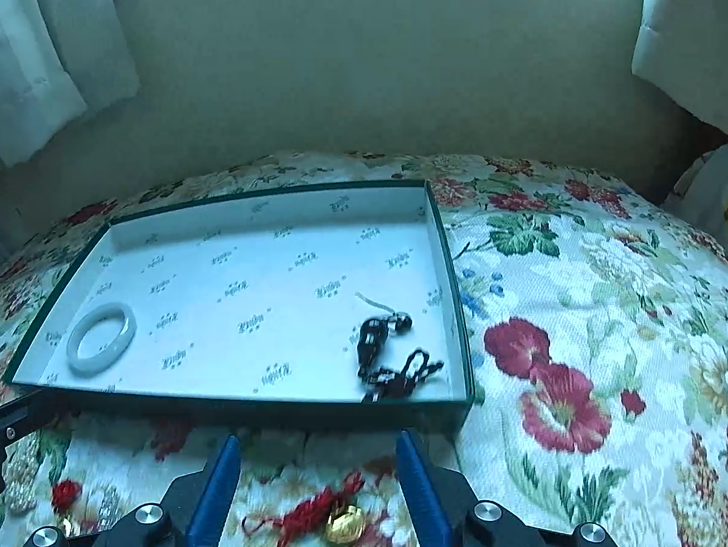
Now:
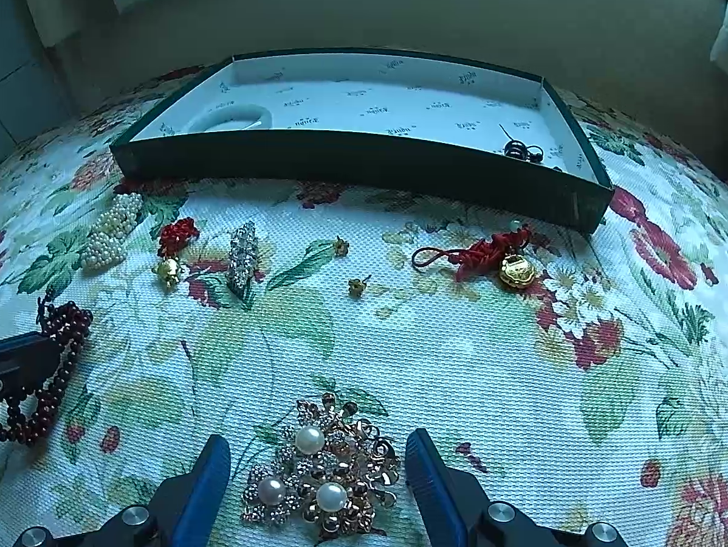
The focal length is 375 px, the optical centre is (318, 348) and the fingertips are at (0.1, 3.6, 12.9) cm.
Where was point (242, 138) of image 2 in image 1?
[98, 396]
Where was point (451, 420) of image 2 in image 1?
out of view
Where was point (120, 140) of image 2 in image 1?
[8, 370]
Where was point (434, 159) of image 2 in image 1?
[262, 410]
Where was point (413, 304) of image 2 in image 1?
out of view
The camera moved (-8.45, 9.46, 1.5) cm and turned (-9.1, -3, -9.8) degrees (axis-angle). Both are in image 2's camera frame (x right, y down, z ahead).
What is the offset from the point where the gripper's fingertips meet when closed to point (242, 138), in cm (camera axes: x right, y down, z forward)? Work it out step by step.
Same point in image 1: (98, 396)
Lens distortion: too large to triangulate
Estimated depth ≈ 18.9 cm
Right of the camera ≈ -4.4 cm
Down from the camera ≈ -12.2 cm
From the fingertips = (right, down, depth) − fingertips = (-4.4, -12.2, 18.9) − (0.1, 3.6, 12.9) = (-4.5, -15.8, 6.0) cm
Is that point where the fingertips would close? no
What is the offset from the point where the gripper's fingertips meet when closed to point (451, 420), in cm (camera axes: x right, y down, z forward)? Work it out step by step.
Same point in image 1: out of view, so can't triangulate
Estimated depth ≈ 12.8 cm
Right of the camera ≈ 4.8 cm
Down from the camera ≈ 2.6 cm
From the fingertips = (right, down, depth) − fingertips = (4.8, 2.6, 12.8) − (0.1, 3.6, 12.9) = (4.7, -1.0, -0.1) cm
Is that point where the fingertips would close? maybe
